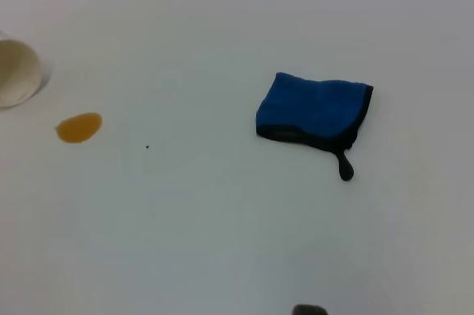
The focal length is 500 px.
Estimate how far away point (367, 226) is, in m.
0.525
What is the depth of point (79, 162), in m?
0.600
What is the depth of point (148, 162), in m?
0.592
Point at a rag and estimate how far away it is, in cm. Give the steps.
Pixel: (314, 111)
Edges: (257, 110), (357, 132)
Size in pixels = sqrt((357 - 257)^2 + (132 - 110)^2) = 102 px
Real size: about 11.8 cm
Depth = focal length * real size / size in pixels = 500 * 11.8 / 102 = 57.8 cm
